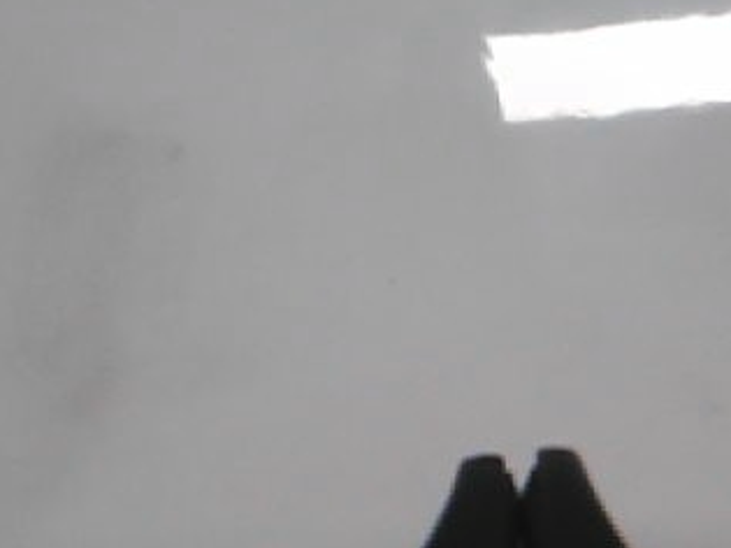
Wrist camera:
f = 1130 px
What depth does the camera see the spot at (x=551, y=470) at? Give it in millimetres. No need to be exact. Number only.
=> 109
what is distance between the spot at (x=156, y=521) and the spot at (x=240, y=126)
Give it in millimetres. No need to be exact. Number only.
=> 111
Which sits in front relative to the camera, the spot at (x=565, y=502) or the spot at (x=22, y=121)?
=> spot at (x=565, y=502)
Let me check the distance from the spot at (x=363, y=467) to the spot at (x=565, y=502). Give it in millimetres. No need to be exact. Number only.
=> 197
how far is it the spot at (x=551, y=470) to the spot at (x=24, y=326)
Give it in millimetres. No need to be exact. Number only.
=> 255
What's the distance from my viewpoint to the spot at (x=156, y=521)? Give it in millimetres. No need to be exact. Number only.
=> 307
